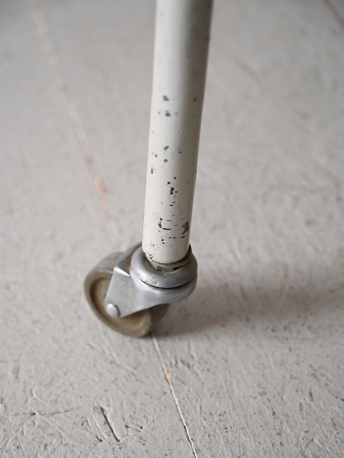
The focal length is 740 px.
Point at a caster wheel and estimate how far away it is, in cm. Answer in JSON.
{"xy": [98, 295], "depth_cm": 42.2}
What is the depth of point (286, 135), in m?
0.551
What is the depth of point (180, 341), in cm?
42.5
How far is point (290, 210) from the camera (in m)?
0.497
